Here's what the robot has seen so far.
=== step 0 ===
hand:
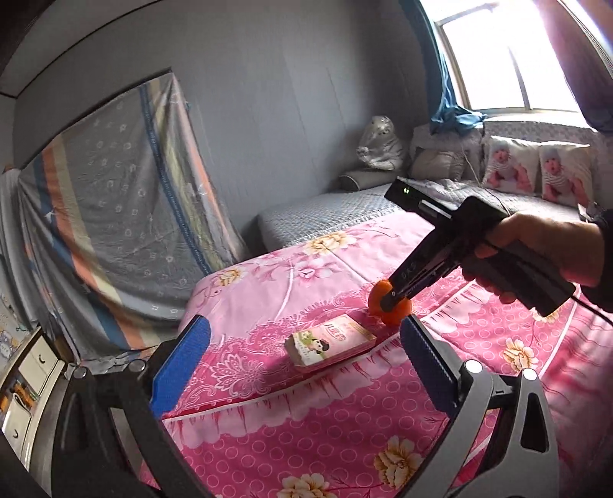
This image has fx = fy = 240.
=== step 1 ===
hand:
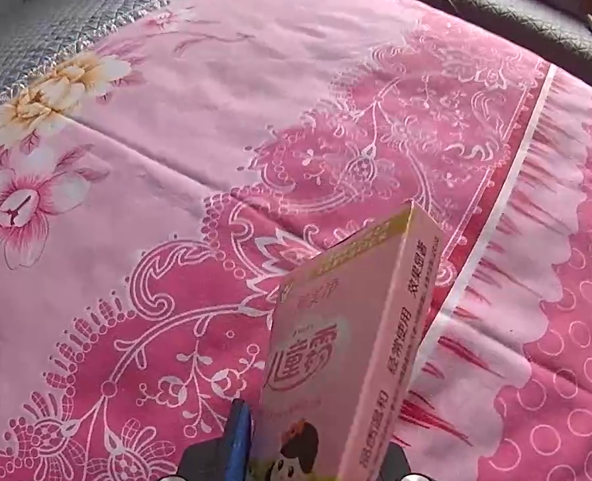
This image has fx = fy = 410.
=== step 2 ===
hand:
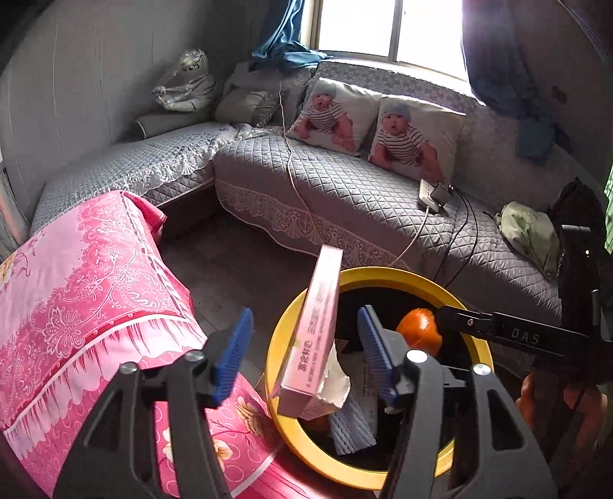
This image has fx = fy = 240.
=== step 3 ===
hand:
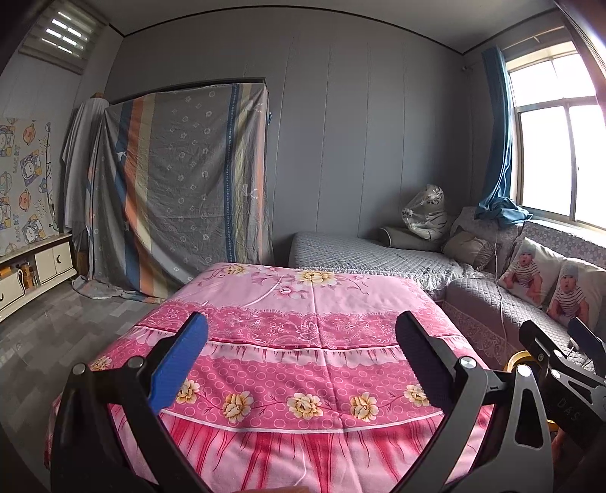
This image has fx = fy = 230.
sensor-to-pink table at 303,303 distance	1.8 feet
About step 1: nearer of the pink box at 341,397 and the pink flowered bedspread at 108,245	the pink box
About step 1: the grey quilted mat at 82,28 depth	2.4 feet
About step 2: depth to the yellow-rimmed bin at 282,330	0.7 feet
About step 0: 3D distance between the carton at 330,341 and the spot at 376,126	6.3 feet
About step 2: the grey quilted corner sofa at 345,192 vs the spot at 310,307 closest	the spot at 310,307
